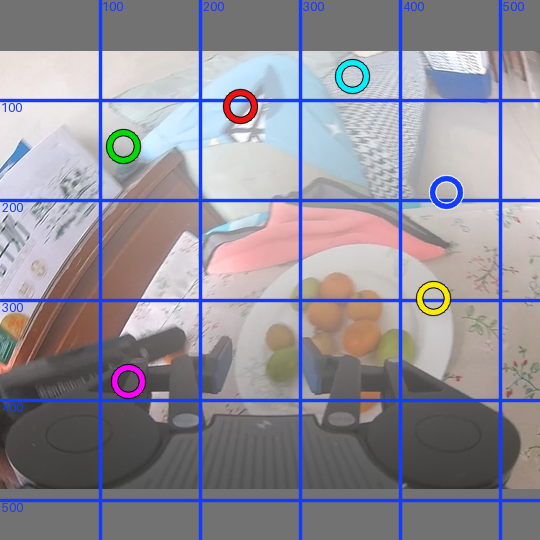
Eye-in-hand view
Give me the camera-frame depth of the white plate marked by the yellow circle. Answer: Approximately 0.186 m.
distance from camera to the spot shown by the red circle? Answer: Approximately 0.301 m.
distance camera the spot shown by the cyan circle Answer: Approximately 0.728 m.
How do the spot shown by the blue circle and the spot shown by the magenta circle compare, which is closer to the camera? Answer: The spot shown by the magenta circle.
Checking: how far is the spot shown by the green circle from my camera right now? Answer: Approximately 0.660 m.
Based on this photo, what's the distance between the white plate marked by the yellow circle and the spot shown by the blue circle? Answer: Approximately 0.714 m.
